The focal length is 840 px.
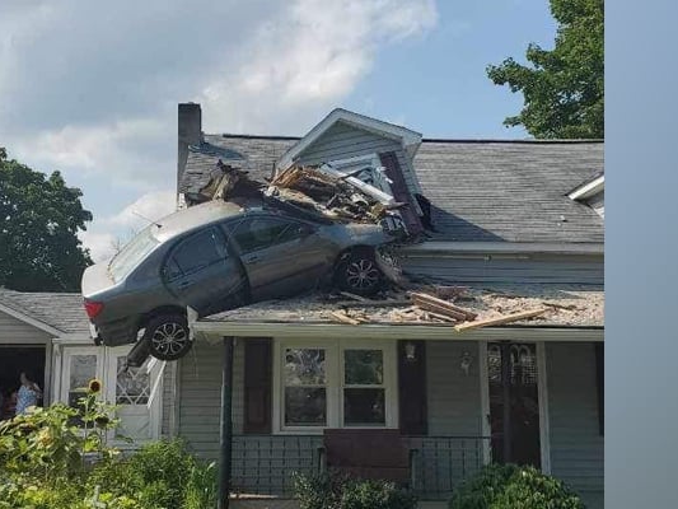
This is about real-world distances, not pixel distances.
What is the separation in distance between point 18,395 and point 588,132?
32.5 ft

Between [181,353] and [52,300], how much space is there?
3.23 m

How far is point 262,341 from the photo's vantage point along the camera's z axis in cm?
955

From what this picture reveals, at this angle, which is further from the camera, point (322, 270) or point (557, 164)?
point (557, 164)

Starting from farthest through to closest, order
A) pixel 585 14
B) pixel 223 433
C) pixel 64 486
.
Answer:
pixel 585 14 > pixel 223 433 > pixel 64 486

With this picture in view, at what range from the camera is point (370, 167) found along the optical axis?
32.0 ft

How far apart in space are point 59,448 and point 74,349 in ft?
12.6

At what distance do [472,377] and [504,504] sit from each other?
3.30 metres

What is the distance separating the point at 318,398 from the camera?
31.5ft

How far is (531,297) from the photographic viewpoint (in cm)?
917

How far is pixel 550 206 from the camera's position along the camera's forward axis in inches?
411

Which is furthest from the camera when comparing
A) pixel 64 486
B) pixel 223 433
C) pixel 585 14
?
pixel 585 14

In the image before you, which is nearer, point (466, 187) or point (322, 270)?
point (322, 270)

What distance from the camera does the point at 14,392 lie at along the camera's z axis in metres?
11.4

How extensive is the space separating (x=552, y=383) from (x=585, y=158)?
3.31 m

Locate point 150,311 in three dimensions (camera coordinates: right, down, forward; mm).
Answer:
(-1844, 555, 8161)

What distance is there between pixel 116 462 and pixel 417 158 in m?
5.55

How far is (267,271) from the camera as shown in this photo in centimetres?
864

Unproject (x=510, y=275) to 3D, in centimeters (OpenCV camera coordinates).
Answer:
(196, 24, 973)

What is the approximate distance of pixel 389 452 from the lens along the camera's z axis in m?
8.55

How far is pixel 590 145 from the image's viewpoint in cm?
1176

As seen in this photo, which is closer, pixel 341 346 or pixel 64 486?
pixel 64 486

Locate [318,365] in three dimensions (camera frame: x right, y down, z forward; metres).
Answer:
(-0.23, 1.27, 9.59)
